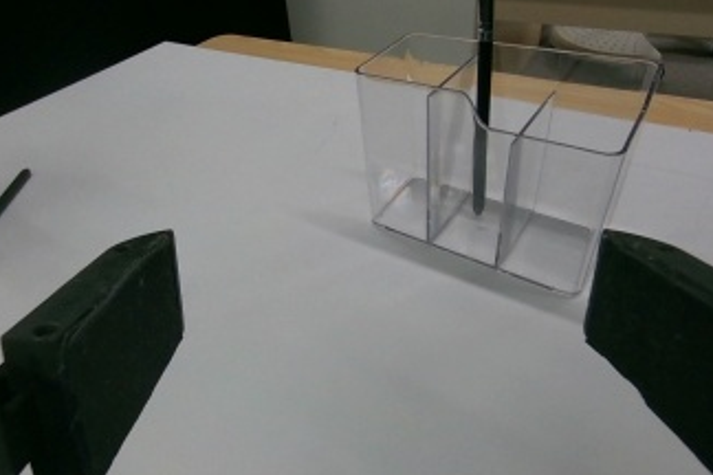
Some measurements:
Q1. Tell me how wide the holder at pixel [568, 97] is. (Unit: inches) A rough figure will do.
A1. That'd be about 5 in.

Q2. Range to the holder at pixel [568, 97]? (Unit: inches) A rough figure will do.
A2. It's about 9 in away.

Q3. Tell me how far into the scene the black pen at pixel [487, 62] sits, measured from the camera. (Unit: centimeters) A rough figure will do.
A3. That's 25 cm.

